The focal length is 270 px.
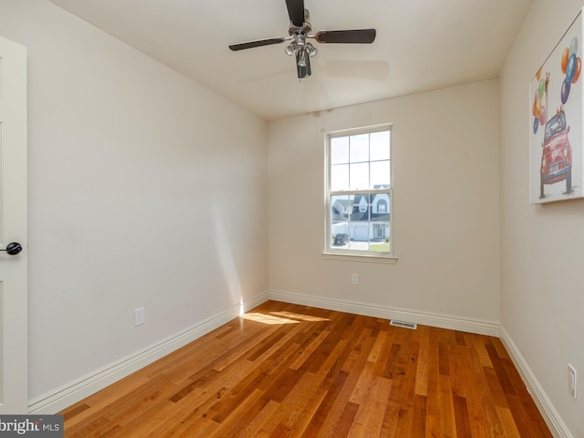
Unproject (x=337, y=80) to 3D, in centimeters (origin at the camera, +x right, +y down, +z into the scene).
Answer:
(45, -137, 270)

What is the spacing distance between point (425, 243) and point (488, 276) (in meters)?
0.64

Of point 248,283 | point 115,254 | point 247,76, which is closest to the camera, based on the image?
point 115,254

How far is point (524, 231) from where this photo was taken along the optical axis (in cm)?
197

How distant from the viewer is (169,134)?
8.07 feet

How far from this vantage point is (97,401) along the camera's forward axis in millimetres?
1798

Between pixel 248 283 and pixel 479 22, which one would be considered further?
pixel 248 283

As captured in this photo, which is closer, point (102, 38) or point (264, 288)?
point (102, 38)

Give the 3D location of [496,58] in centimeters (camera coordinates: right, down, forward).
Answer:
(174, -137, 233)

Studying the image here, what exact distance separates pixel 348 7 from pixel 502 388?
2749 mm

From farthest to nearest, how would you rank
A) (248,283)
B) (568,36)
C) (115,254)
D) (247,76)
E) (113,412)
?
(248,283)
(247,76)
(115,254)
(113,412)
(568,36)

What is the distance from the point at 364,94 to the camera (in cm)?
304

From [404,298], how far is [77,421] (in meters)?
2.95

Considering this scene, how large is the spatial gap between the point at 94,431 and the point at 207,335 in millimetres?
1258

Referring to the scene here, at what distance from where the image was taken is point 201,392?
1.88 meters

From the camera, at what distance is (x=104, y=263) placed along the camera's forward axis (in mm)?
1972

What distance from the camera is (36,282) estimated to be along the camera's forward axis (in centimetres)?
162

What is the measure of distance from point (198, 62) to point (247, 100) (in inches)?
33.9

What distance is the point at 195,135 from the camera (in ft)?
8.93

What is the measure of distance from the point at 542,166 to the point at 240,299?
299 centimetres

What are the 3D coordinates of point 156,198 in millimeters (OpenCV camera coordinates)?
(-1158, -172, 2344)

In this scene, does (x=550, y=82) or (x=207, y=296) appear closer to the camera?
(x=550, y=82)

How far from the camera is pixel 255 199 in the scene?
3.62m
